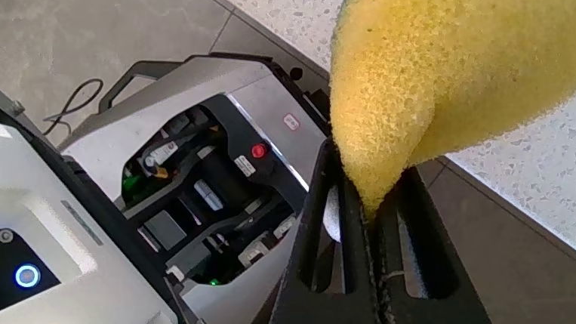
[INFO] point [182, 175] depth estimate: 108.6 cm
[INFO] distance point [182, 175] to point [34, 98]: 70.1 cm
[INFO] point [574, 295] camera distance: 113.2 cm
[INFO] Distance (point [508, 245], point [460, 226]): 12.3 cm
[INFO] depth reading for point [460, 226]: 116.8 cm
